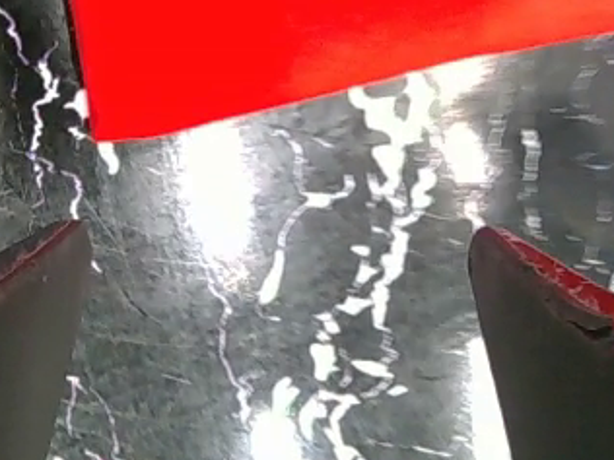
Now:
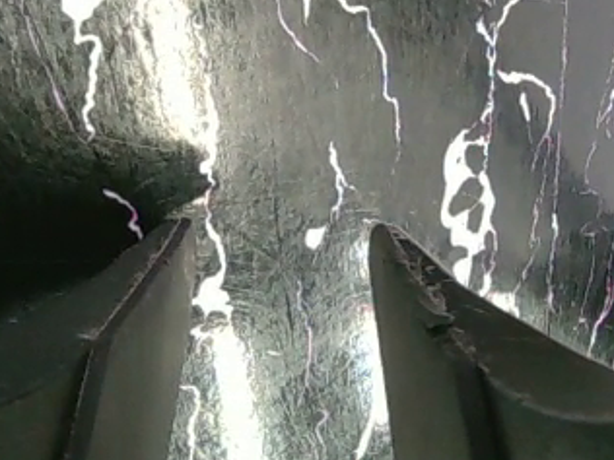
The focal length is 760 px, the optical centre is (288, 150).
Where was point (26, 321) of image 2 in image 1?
on the gripper
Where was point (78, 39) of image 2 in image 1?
out of view
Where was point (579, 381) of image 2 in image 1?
on the gripper
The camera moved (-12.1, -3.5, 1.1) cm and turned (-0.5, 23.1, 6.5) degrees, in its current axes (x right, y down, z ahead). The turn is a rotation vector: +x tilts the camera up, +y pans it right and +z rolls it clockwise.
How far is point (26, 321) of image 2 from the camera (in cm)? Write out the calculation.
In image 1: it moves with the camera, so can't triangulate
Depth by eye: about 9.5 cm
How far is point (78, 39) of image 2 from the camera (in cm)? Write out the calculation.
In image 1: out of view, so can't triangulate
Depth by eye: about 12.8 cm
